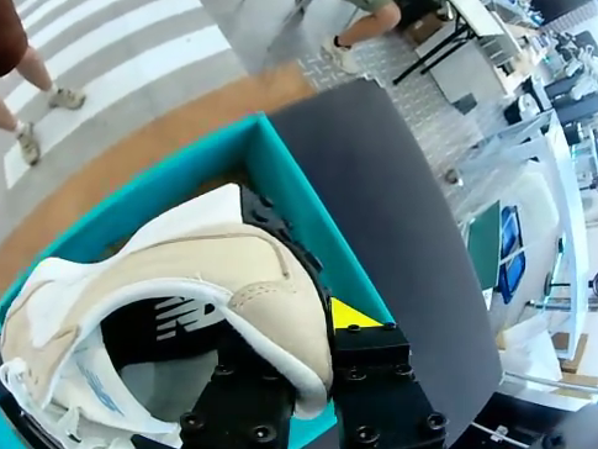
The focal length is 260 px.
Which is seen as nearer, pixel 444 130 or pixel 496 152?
pixel 496 152

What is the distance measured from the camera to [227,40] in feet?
3.699

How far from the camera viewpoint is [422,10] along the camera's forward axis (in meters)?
1.293

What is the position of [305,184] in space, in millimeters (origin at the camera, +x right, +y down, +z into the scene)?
(5, -34, 221)

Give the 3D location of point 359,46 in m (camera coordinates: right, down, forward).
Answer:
(0.389, -1.179, 1.397)

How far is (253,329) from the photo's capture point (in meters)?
0.068

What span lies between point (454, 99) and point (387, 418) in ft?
7.165

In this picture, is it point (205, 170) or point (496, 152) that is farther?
point (496, 152)

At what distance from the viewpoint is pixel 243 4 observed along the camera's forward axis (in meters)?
1.163

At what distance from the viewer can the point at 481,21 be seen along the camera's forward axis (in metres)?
0.798

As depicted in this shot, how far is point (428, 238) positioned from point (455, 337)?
0.815 feet

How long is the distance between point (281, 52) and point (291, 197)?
4.436ft

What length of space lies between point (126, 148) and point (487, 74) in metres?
2.191

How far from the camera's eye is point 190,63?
1.053 meters

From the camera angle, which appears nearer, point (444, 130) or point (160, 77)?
point (160, 77)

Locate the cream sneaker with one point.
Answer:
[212, 273]

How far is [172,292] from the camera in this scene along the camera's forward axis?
6.9cm

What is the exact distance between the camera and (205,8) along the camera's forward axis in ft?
3.540
